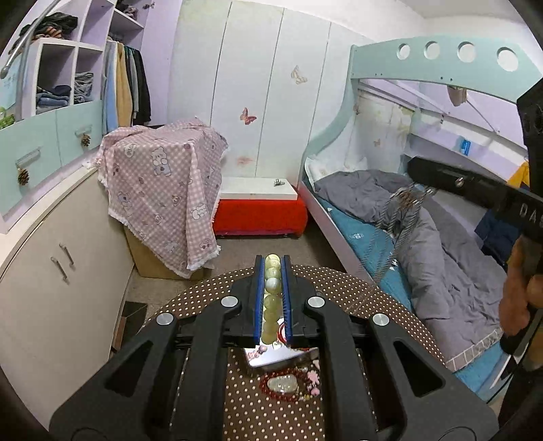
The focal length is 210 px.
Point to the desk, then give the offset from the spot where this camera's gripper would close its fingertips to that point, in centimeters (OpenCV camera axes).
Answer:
(204, 295), offset (-12.4, 12.1, 21.3)

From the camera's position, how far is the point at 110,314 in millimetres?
690

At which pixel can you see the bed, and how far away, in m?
[424,237], 0.777 m

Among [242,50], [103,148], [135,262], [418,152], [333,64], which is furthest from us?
[418,152]

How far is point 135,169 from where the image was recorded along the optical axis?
2.537 feet

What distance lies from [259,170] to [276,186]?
0.701 feet

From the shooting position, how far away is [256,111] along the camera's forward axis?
1.43 m

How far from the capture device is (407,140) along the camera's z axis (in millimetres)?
1776

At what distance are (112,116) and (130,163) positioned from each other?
1.048 ft

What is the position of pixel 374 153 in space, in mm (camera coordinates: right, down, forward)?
(975, -540, 1786)

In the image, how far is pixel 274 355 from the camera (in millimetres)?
211

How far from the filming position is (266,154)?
5.325 ft

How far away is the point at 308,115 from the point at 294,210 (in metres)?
0.76

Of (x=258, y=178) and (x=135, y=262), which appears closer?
(x=135, y=262)

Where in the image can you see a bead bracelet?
(272, 295)

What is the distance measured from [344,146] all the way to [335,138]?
5.48 inches

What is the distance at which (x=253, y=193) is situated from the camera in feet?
4.71

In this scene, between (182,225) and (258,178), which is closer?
(182,225)

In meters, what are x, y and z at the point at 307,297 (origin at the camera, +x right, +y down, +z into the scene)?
(0.015, 0.039, 0.086)

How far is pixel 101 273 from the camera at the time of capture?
68.0 cm
